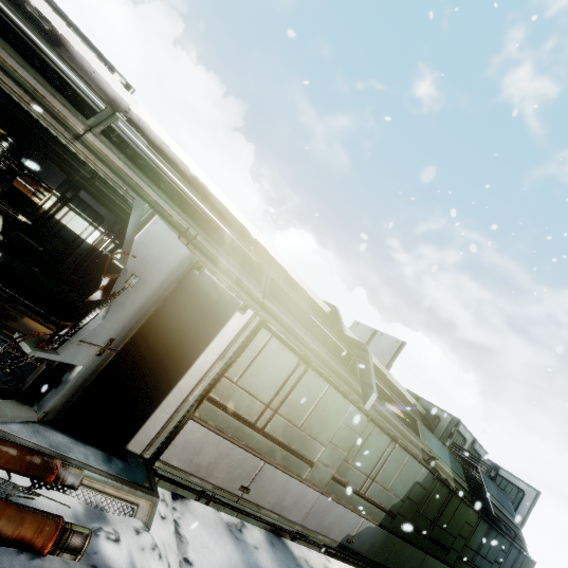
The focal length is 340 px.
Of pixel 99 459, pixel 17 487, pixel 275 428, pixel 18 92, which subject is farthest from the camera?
pixel 275 428

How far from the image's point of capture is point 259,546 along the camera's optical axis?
5.86 meters

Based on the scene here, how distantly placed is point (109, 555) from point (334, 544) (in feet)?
19.3

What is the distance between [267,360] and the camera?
18.6ft

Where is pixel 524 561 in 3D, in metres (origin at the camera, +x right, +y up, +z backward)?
(9.42, -10.88, -14.03)

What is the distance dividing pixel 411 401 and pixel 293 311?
20.4ft

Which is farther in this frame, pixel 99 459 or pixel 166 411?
pixel 166 411

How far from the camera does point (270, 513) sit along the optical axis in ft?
21.1

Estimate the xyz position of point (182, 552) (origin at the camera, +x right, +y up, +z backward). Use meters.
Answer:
(-1.34, -3.51, -4.53)

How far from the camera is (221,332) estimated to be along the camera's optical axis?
17.4ft

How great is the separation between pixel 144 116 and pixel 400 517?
36.3ft

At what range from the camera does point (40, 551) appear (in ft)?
9.33

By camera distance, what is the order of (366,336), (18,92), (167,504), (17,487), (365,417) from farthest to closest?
(366,336) → (365,417) → (167,504) → (18,92) → (17,487)

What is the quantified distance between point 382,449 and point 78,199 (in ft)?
37.5

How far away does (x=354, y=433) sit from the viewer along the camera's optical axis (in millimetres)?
7202

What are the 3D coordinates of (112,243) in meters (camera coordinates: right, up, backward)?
(-6.01, 1.42, -11.61)

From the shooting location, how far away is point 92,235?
442 inches

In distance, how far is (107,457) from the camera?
4.42 meters

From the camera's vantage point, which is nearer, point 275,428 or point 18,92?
point 18,92

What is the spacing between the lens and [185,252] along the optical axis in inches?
174

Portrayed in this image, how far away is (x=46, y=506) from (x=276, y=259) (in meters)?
6.64

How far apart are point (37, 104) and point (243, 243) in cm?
352

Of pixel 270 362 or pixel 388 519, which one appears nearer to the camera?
pixel 270 362
